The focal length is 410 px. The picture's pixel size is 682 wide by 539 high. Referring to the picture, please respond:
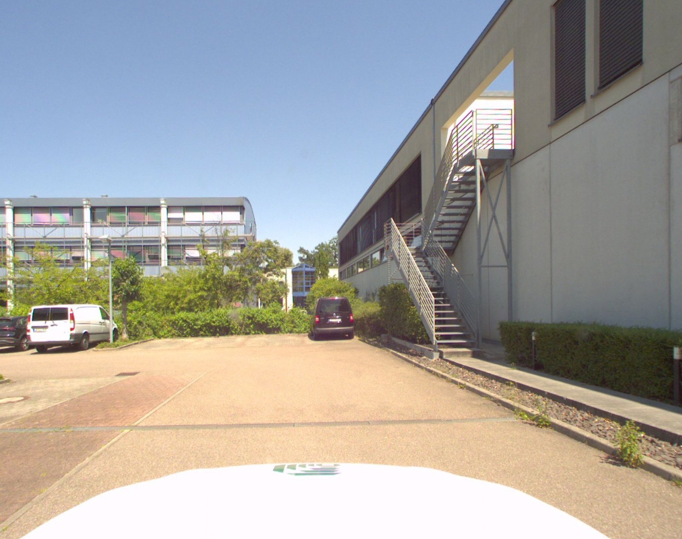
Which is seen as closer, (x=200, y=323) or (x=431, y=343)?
(x=431, y=343)

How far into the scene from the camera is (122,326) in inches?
689

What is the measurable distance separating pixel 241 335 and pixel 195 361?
9001 mm

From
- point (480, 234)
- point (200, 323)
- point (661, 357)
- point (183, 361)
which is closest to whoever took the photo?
point (661, 357)

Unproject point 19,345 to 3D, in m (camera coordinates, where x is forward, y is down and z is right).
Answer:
(15.68, 3.09, -13.36)

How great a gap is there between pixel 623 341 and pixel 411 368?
178 inches

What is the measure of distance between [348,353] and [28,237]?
30703 millimetres

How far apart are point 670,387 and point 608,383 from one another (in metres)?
0.92

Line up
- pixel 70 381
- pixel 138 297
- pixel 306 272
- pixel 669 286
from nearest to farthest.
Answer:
pixel 669 286
pixel 70 381
pixel 138 297
pixel 306 272

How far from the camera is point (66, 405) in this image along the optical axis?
6.48 m

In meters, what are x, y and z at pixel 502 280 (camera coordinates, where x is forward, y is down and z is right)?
(12.05, 0.35, 4.41)

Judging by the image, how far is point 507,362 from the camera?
30.0 ft

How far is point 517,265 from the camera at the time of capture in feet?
37.1

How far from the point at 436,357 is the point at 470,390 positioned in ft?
9.77

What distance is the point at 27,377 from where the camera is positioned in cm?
993

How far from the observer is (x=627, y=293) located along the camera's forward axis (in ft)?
25.7

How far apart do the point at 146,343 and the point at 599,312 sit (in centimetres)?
1742

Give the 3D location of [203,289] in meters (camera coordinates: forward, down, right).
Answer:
(22.32, 1.13, -7.74)

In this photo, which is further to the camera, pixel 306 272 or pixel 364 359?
pixel 306 272

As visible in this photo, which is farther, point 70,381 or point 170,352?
point 170,352

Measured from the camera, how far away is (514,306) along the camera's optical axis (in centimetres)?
1137

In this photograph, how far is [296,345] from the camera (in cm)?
1577

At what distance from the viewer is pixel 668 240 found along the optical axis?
280 inches
